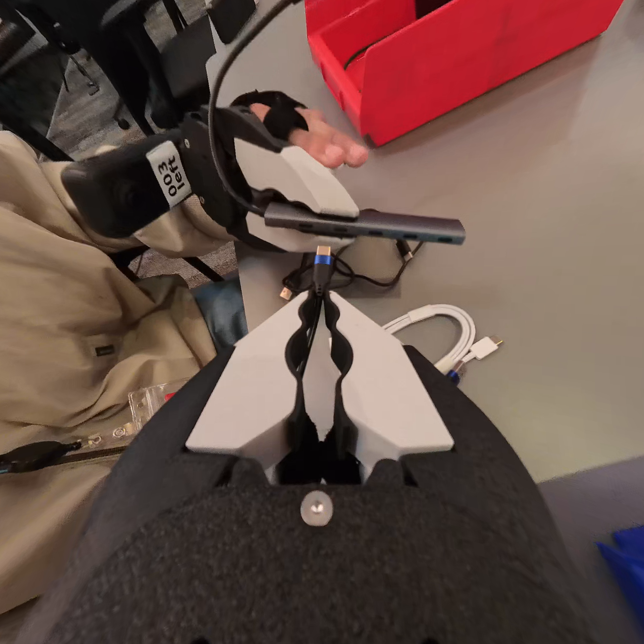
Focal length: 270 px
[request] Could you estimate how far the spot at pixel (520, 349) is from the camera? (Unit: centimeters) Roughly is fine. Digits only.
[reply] 21
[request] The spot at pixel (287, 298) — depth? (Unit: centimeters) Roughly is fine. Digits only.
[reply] 29
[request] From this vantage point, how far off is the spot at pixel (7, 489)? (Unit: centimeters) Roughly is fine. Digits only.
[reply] 21
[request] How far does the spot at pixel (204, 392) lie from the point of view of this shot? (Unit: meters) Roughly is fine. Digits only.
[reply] 0.08
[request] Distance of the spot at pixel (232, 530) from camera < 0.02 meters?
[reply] no
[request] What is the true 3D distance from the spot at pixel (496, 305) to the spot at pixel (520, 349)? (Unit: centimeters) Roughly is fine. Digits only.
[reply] 4
